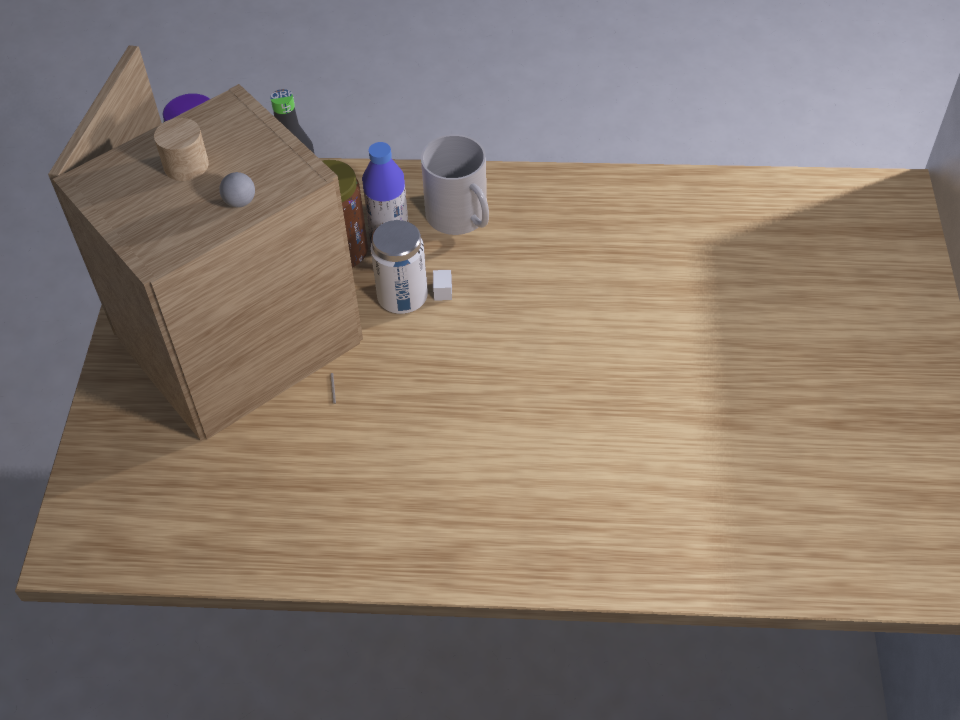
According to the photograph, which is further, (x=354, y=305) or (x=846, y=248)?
(x=846, y=248)

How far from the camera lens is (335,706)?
2.039 m

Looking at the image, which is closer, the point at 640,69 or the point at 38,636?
the point at 38,636

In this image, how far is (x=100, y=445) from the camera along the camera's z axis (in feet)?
5.252

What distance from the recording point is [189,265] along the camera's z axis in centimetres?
137.8

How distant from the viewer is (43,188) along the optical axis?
2.781 meters

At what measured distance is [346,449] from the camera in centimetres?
158.9

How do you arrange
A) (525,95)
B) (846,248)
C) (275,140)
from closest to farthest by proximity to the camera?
(275,140) < (846,248) < (525,95)

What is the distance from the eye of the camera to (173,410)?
1.632 metres

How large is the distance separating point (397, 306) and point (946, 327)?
747 mm

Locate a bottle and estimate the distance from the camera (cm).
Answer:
(383, 188), 169.5 cm

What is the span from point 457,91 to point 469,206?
1250mm

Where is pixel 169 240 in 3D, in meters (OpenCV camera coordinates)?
(-0.348, -0.134, 1.395)

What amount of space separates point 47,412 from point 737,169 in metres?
1.393

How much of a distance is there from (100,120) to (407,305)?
462 mm

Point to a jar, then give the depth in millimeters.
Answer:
(399, 266), 1638 millimeters

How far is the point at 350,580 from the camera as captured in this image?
1477 mm

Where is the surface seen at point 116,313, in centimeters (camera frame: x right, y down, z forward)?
(-46.8, -6.0, 160.0)

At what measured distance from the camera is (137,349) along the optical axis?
1.618 m
